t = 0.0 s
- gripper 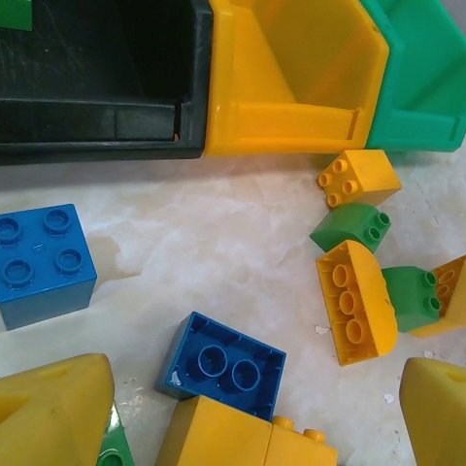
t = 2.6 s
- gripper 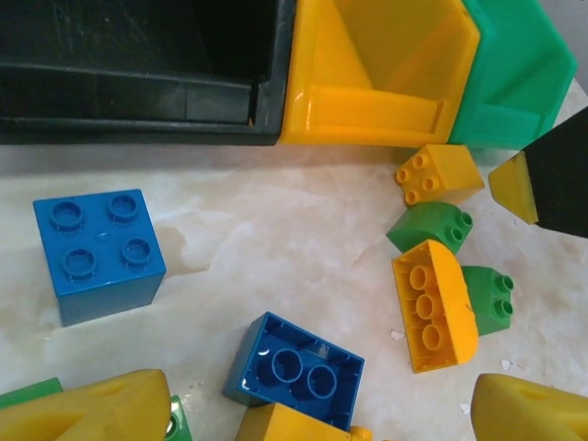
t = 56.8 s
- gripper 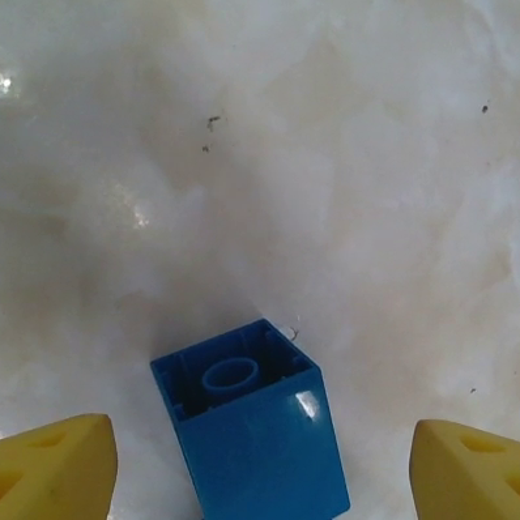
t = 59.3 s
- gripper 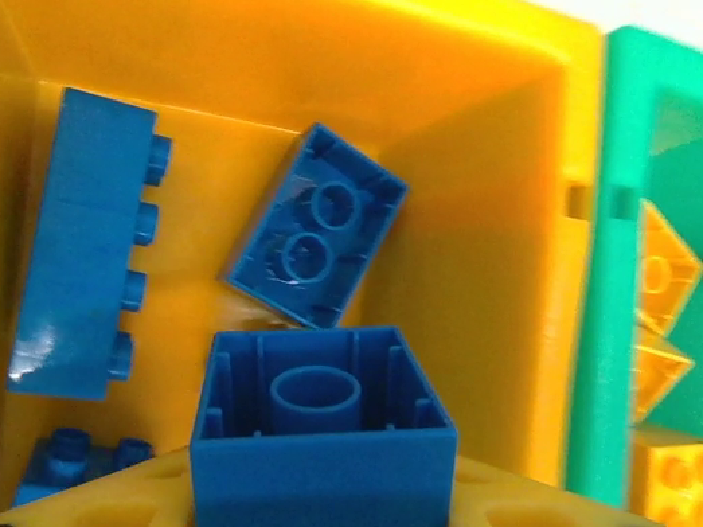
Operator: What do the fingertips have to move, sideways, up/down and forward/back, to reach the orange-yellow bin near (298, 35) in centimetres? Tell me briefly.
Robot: Should be 0.4cm to the left, 7.0cm up and 3.8cm forward.
